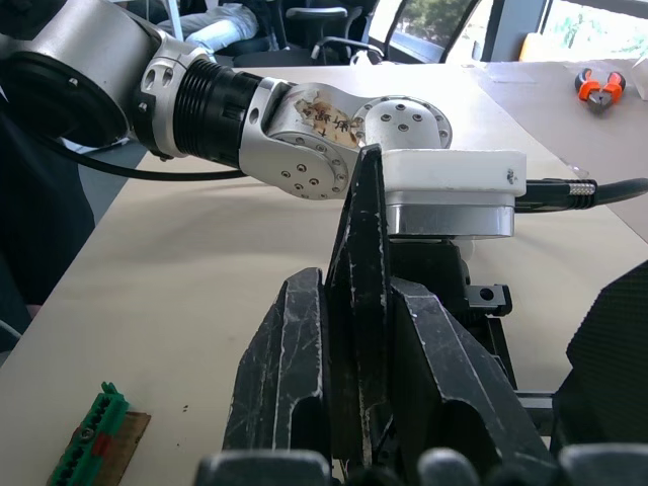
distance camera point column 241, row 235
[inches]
Around 10.9 in.
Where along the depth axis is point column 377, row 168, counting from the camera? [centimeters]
I'd say 8.9 cm.
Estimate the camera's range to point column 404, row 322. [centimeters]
Point column 404, row 322 sits about 7.5 cm away.
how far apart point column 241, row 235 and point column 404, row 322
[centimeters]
Approximately 21.7 cm.
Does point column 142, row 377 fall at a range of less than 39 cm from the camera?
Yes.
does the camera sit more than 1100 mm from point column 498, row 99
No.
